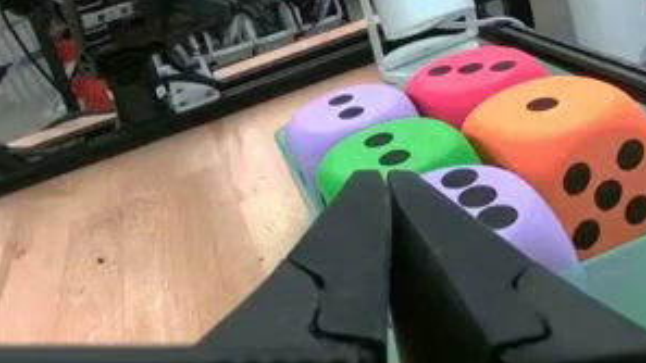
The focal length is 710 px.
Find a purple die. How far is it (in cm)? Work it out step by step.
Location: (486, 188)
Endpoints: (458, 167), (575, 257)
Apparent span = √((575 - 458)² + (257 - 167)²) = 148 px
Physical span ≈ 5.9 cm
Depth = focal length · physical span / apparent span = 710 · 5.9 / 148 = 28.3 cm
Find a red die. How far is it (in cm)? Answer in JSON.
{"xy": [466, 77], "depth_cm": 44.0}
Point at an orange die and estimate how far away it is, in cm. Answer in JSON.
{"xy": [562, 129], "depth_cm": 34.4}
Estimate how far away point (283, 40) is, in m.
2.423
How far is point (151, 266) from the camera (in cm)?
50.1
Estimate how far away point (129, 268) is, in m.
0.505
